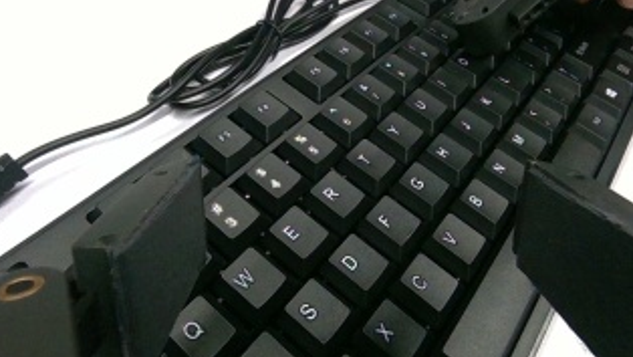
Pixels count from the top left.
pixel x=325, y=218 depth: 13.8 centimetres
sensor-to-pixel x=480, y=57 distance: 19.2 centimetres
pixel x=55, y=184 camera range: 15.4 centimetres
